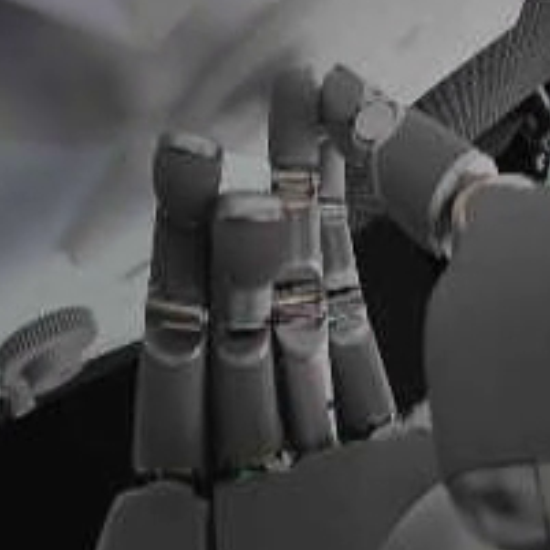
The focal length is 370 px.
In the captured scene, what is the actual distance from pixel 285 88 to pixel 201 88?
0.028m

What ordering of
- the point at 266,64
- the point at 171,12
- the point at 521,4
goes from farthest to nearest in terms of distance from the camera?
1. the point at 521,4
2. the point at 266,64
3. the point at 171,12

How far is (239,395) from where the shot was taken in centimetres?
9.9

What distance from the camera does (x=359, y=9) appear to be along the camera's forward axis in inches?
4.14

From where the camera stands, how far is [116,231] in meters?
0.157

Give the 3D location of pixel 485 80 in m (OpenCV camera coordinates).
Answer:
(0.193, -0.149, 0.288)

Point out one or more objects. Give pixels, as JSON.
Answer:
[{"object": "gear", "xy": [36, 351]}]

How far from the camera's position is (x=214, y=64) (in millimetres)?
107

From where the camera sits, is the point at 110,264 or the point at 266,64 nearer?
the point at 266,64

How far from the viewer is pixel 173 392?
97 mm

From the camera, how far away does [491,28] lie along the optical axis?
18.1 centimetres

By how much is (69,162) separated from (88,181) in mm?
13

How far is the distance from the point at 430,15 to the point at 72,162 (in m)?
0.145

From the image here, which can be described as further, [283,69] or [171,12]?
[283,69]

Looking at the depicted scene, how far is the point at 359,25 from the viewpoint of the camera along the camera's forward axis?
0.114 m

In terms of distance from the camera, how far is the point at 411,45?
0.148 m

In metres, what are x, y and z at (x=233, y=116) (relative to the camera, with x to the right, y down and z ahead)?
(-0.016, -0.045, 0.131)
